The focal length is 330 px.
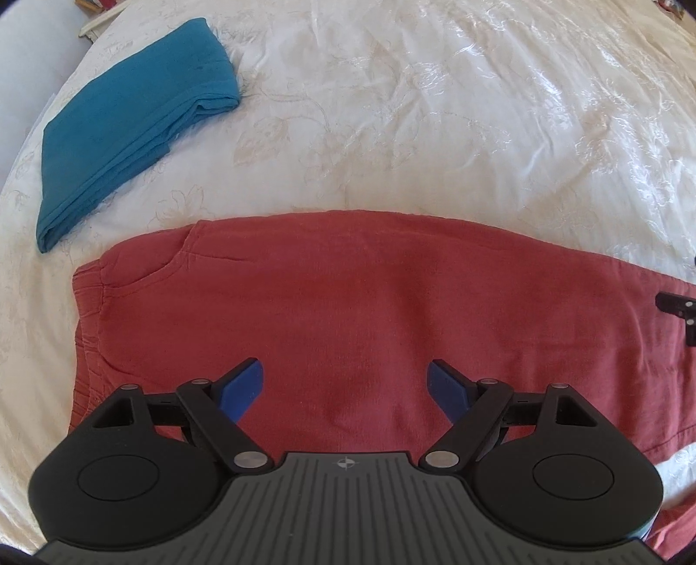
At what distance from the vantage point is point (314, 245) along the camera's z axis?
22.5 cm

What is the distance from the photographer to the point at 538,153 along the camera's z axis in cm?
24.0

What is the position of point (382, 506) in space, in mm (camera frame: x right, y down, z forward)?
(7, 39, 49)

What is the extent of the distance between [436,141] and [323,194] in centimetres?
10.9

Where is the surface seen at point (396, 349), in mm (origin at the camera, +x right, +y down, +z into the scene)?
(33, 38, 209)

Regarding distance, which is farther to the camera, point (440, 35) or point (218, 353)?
point (440, 35)

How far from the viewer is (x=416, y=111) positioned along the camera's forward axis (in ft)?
0.855

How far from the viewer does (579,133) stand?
241 millimetres

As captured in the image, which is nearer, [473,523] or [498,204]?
[473,523]

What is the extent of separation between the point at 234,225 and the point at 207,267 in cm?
3.7

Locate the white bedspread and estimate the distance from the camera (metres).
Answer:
(435, 108), 0.259 metres

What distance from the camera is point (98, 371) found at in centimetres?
22.0

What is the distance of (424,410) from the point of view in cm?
20.7

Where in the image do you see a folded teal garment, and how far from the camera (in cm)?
[130,117], 28.2 cm

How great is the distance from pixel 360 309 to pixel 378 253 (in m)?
0.041

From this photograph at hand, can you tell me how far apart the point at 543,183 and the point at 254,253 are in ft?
0.809

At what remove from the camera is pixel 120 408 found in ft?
0.251

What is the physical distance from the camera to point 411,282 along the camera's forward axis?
215mm

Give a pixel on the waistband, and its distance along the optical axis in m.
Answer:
[87,330], 0.227 m

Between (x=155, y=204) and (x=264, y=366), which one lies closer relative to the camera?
(x=264, y=366)
